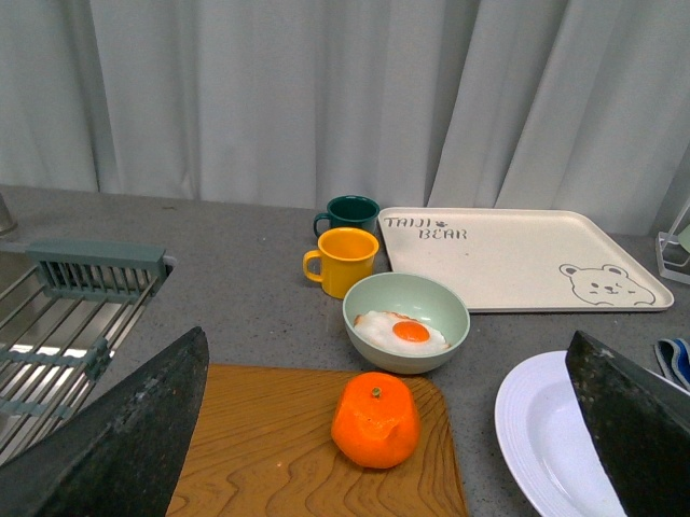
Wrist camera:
Input: Along the viewing direction, how far away is the sink rack? Give it in centimetres. Answer "null" if you can't see it.
Output: 59.5 centimetres.
